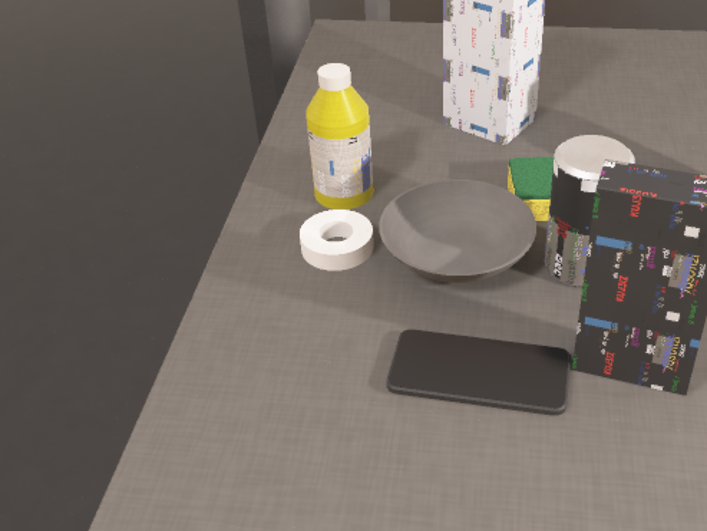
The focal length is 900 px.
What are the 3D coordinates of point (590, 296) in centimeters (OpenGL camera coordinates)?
(17.6, -2.3, -65.9)

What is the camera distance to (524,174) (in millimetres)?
868

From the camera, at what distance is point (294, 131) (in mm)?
1015

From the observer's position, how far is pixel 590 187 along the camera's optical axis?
2.344 ft

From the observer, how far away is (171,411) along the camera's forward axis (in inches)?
27.97

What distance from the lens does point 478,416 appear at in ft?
2.245

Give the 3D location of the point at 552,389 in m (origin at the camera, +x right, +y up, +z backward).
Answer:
(0.154, -0.096, -0.689)

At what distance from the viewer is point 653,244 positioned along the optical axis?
60.9 cm

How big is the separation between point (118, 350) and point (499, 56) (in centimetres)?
127.1

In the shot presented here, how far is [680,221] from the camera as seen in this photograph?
0.589 meters

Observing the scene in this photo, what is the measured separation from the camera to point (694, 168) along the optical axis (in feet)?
3.004

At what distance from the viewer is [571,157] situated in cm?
72.9

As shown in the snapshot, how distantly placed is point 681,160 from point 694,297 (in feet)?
1.149

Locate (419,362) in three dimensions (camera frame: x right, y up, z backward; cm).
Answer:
(5.3, -7.8, -72.1)
